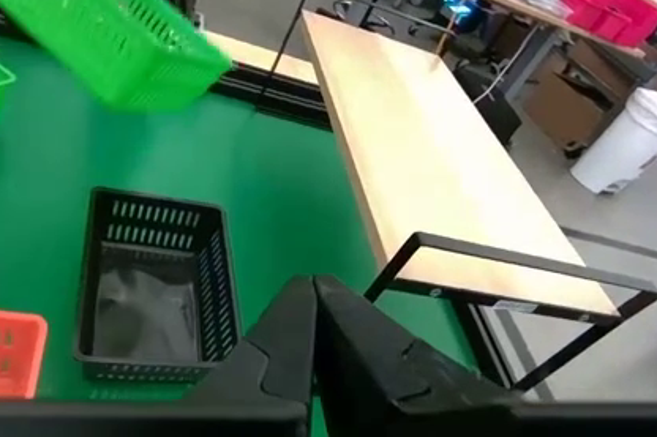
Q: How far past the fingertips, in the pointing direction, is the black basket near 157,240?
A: Something like 30.7 centimetres.
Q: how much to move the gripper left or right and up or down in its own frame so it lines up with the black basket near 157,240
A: The gripper should go 10.0 centimetres to the left and 12.5 centimetres down.
